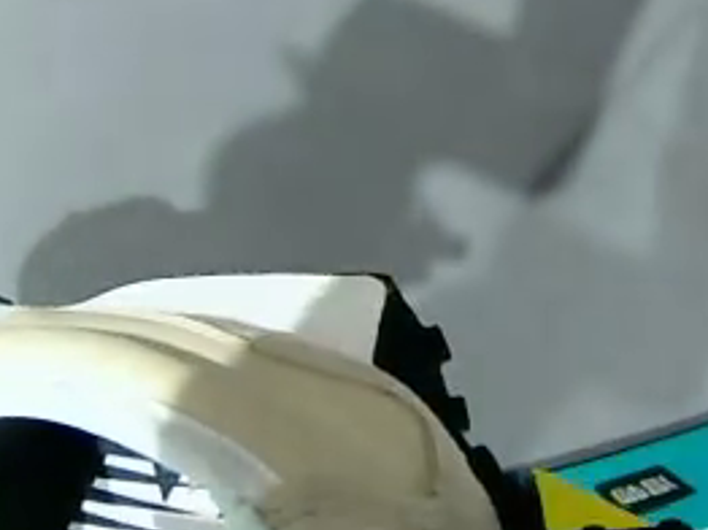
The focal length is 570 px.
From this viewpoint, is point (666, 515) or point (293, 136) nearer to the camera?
point (666, 515)

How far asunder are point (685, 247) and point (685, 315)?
55mm

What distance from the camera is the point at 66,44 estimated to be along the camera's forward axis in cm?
39.7

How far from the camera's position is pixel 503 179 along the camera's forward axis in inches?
15.45

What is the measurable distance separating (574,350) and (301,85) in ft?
0.909

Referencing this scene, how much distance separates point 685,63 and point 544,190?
16.6 centimetres

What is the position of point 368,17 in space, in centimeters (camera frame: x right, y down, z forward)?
(0.3, -17.8, 39.0)

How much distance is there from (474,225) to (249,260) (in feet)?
0.524

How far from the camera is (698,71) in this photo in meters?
0.383

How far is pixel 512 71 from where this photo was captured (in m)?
0.388

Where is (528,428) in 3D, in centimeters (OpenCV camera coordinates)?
(12.6, 12.3, 40.0)

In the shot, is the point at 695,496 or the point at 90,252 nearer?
the point at 695,496

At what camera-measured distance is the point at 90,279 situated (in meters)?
0.405

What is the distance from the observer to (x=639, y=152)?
388 millimetres

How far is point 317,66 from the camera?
0.393 meters

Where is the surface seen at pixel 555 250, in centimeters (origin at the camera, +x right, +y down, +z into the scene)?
(14.4, -1.1, 39.3)

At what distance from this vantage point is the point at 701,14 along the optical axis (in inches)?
14.97

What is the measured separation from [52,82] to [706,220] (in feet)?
1.761

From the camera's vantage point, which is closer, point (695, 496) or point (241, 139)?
point (695, 496)

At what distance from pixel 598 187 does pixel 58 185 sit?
414 millimetres

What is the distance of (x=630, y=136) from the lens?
0.388 m
